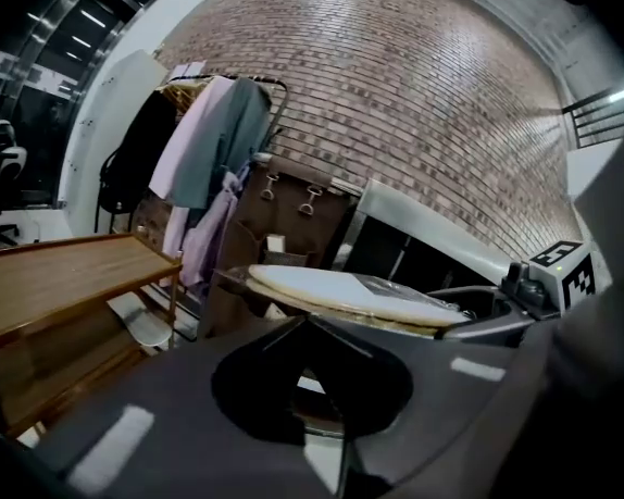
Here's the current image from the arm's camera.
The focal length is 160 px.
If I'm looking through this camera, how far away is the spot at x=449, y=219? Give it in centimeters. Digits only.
82.0

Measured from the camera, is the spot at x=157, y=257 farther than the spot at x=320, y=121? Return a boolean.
false

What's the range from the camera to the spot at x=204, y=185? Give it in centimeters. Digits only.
43.3

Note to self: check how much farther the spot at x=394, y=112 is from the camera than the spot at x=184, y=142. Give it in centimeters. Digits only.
35.0

